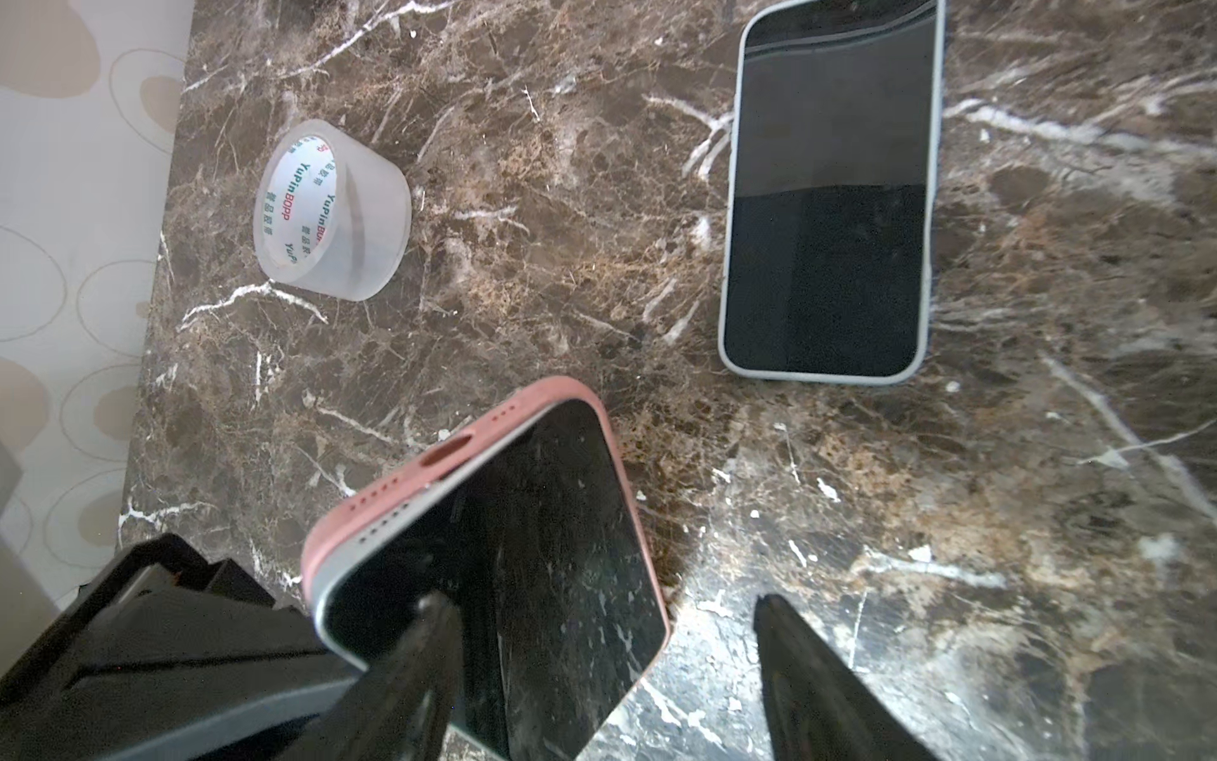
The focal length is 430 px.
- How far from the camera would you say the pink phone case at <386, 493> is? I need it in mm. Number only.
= 87
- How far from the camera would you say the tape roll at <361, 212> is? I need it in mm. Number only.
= 258
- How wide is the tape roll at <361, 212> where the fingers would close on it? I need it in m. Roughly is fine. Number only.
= 0.10
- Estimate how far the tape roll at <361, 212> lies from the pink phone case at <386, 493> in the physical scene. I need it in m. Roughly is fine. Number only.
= 0.23
